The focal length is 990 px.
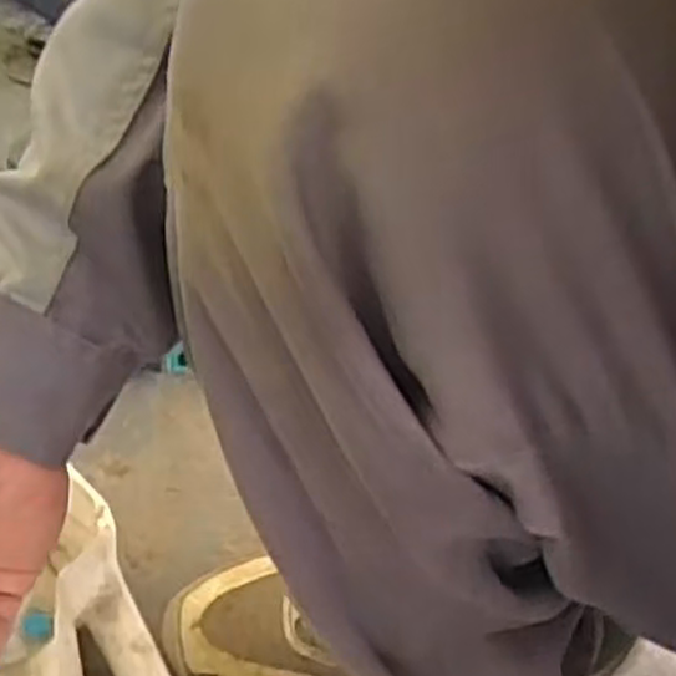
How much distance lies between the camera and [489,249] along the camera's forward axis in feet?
0.77

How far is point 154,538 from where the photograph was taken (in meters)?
0.65

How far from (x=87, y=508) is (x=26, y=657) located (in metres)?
0.10

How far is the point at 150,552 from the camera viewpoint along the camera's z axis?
2.091ft

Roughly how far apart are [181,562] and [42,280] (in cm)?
34.5

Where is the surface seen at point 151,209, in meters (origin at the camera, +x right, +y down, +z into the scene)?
(-0.061, -0.041, 0.327)

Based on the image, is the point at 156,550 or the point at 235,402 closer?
the point at 235,402

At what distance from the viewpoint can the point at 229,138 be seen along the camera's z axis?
245 mm

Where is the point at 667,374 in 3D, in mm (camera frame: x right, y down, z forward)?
(84, 11, 275)

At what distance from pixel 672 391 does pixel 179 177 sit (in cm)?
14.2

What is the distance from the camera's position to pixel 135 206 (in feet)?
1.06

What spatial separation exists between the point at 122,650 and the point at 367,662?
17.9 cm

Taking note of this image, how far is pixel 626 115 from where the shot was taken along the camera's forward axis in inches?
9.22

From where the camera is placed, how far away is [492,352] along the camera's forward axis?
0.25m

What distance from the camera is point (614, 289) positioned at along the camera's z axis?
0.26 meters

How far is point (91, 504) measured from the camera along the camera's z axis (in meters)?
0.57

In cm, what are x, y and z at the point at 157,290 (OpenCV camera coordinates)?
(-6.4, -1.6, 35.0)

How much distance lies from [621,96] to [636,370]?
0.239 feet

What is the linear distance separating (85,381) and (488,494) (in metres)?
0.15
